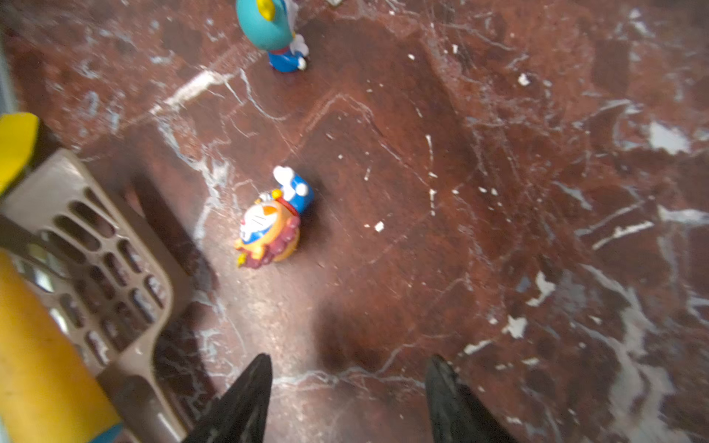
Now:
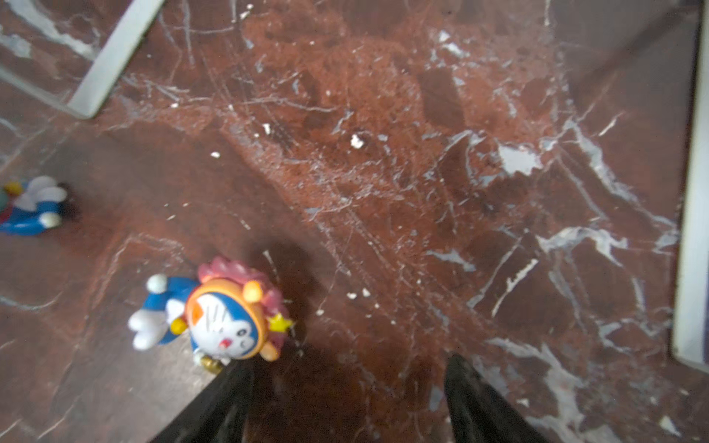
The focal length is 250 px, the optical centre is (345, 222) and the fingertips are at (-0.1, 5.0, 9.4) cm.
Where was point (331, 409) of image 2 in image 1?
[443, 257]
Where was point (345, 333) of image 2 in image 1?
[469, 213]
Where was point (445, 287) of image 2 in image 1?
[559, 212]
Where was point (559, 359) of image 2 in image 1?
[641, 303]
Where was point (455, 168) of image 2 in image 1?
[603, 127]
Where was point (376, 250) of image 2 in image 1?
[512, 165]
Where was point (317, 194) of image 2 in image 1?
[479, 109]
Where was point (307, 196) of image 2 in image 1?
[471, 108]
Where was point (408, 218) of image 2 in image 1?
[547, 151]
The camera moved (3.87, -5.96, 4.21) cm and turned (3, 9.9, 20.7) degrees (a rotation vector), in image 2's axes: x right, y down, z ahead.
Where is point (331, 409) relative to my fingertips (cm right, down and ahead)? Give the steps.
Match in image 1: (443, 257)
Lens distortion: small
With the camera's turn undone = (443, 257) rotated by (-3, -9.9, -20.7) degrees = (405, 240)
Shift in y = 240 - 409 = -169 px
Pixels from centre = 240 - 222 = 18 px
Depth = (focal length * move down - pixels from centre * move ahead) / shift = (250 * (-5.96) - 18 * 4.21) / (-169) = (-1490 - 75.78) / (-169) = -1565.78 / (-169) = 9.3 cm
Right of the camera ~ -0.5 cm
Down from the camera ~ 6.5 cm
Offset = (right, down, depth) - fingertips = (-0.5, 6.5, 9.3) - (-0.1, 5.0, 9.4) = (-0.4, 1.5, -0.1) cm
Is that point where the fingertips would close? maybe
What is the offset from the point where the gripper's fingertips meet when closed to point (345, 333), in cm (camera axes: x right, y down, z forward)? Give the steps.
Match in image 1: (469, 213)
Lens distortion: small
With the camera's turn undone = (469, 213) rotated by (-3, -9.9, -20.7) degrees = (411, 193)
Shift in y = 193 - 333 = -140 px
Pixels from centre = 193 - 222 = -29 px
Depth = (focal length * move down - pixels from centre * move ahead) / shift = (250 * (-5.96) - (-29) * 4.21) / (-140) = (-1490 - (-122.09)) / (-140) = -1367.91 / (-140) = 9.8 cm
Right of the camera ~ 0.0 cm
Down from the camera ~ 4.1 cm
Offset = (right, down, depth) - fingertips = (0.0, 4.1, 9.8) - (-0.1, 5.0, 9.4) = (0.1, -0.9, 0.4) cm
Is that point where the fingertips would close? maybe
